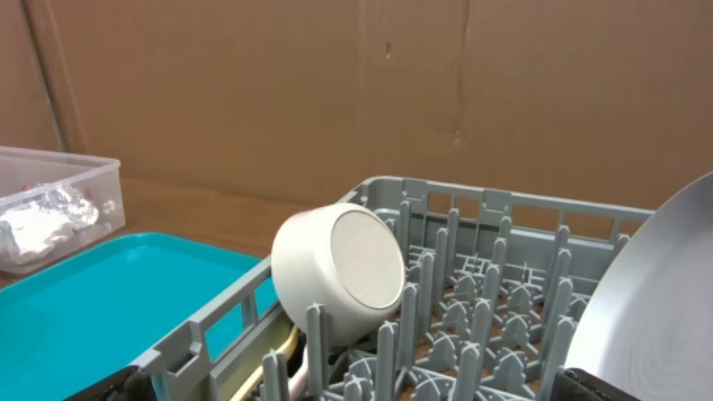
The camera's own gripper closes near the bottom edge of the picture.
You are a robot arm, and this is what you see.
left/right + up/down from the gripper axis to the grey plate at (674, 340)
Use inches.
right: 7.0 inches, down: 3.1 inches
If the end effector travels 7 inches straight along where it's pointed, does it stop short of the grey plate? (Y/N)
N
